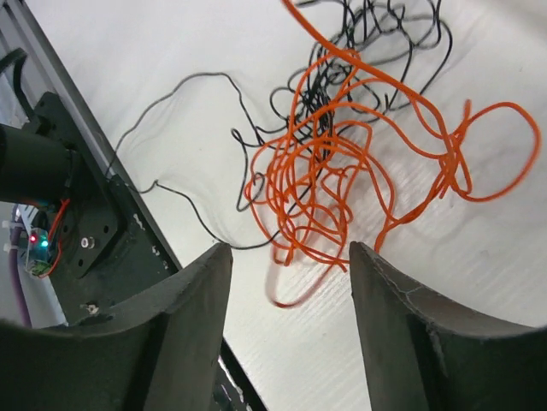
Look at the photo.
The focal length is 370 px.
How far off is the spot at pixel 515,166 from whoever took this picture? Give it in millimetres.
169 millimetres
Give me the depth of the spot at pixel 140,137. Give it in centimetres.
31.5 centimetres
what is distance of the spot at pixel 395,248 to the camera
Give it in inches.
7.6 inches
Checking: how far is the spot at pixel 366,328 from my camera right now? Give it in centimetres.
11.7 centimetres
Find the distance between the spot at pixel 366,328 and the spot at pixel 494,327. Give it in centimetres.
5.9 centimetres
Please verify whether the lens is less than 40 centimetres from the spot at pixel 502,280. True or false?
true
